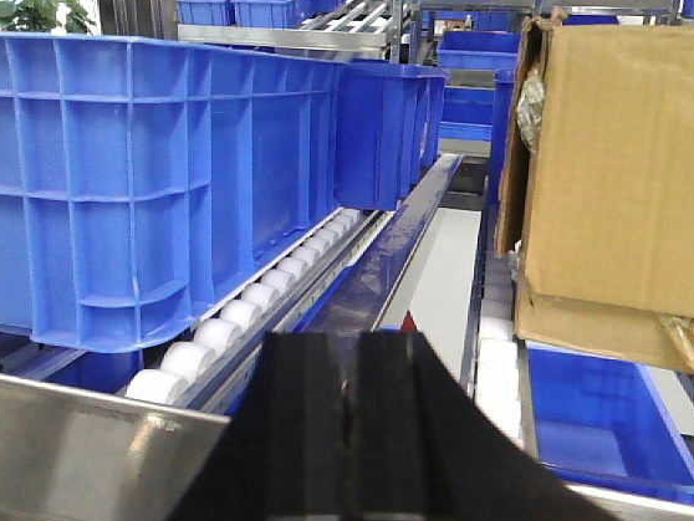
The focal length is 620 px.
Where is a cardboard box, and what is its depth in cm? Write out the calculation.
Position in the image: (629, 169)
Edges: (618, 25), (618, 357)
Size in pixels = 357 - 25 = 332 px
Physical size: about 21.5 cm
Distance from the camera = focal length * physical size / size in pixels = 620 * 21.5 / 332 = 40.2 cm
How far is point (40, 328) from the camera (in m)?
0.371
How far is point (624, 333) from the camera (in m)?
0.411
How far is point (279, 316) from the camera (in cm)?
51.2
